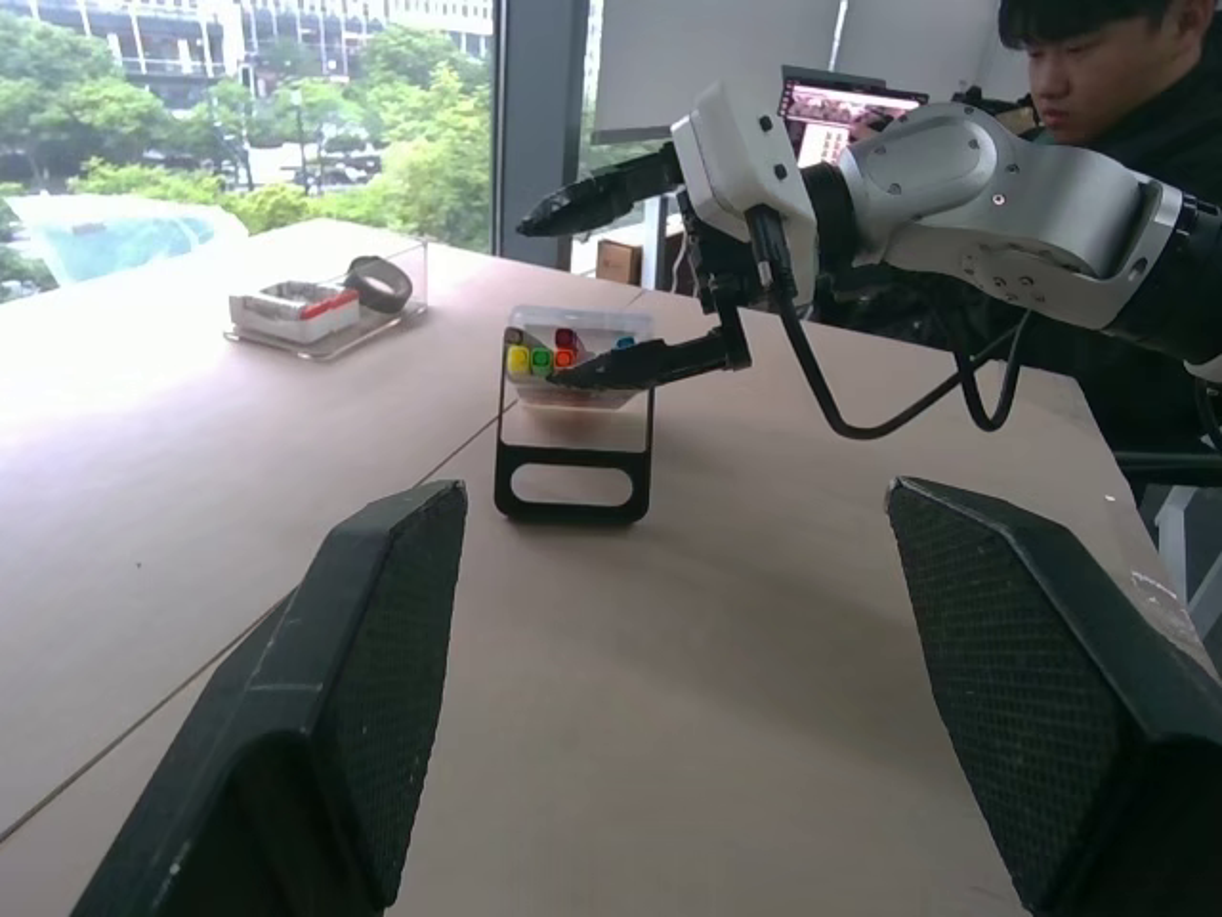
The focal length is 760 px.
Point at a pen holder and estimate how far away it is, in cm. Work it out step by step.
Pixel: (554, 430)
Edges: (570, 522), (581, 312)
Span in pixels = sqrt((581 - 570)^2 + (522 - 312)^2) = 210 px
Real span: about 10.2 cm
Depth = focal length * real span / span in pixels = 760 * 10.2 / 210 = 36.9 cm
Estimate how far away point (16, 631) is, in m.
0.274
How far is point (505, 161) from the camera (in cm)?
98.0
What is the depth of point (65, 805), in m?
0.221
